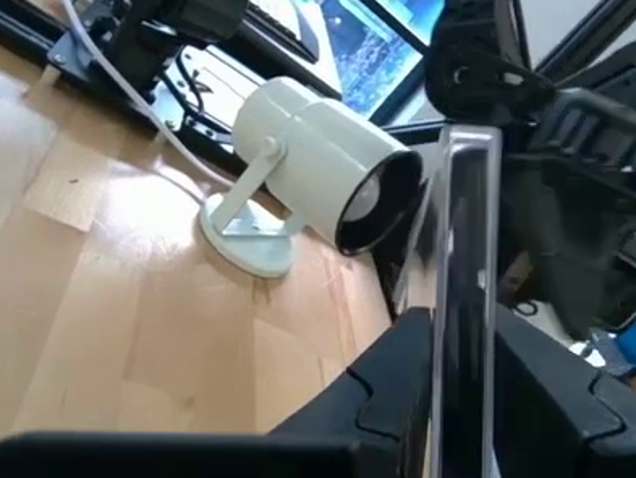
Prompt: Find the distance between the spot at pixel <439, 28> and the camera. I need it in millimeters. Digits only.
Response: 342

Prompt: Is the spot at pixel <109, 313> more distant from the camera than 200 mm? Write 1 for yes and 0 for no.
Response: 1

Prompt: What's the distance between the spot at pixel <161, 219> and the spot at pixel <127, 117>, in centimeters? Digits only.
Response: 14.5

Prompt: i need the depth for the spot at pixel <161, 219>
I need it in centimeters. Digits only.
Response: 47.8

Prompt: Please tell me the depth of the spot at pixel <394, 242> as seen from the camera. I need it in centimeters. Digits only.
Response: 69.1

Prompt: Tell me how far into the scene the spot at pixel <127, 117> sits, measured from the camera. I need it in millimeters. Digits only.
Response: 560

